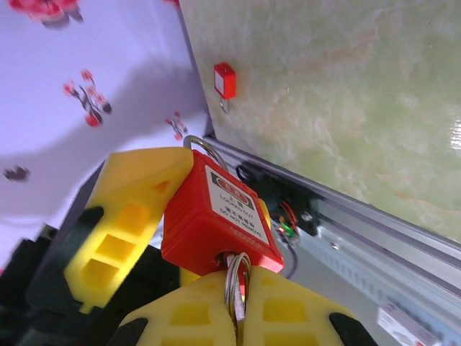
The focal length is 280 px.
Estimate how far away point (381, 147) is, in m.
0.245
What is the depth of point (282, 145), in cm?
39.3
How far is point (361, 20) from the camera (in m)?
0.216
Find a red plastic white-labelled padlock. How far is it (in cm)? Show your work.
Location: (225, 75)
Endpoints: (225, 62), (225, 99)
Apparent span = 99 − 62 = 37 px
True span ≈ 5.8 cm
Distance from the camera = focal length × true span ÷ apparent span = 280 × 5.8 ÷ 37 = 43.9 cm
